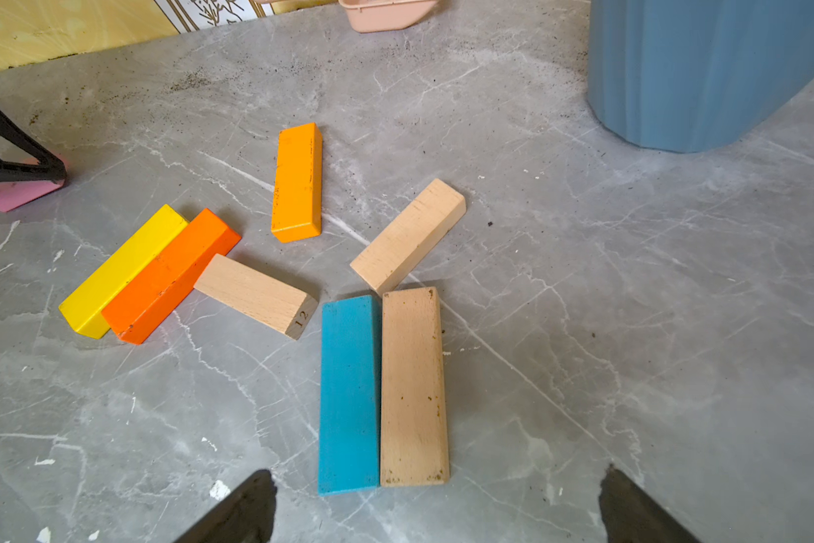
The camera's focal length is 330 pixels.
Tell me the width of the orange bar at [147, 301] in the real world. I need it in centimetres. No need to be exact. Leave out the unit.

3

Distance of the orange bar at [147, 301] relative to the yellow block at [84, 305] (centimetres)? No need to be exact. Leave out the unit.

5

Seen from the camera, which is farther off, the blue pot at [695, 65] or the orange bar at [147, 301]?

orange bar

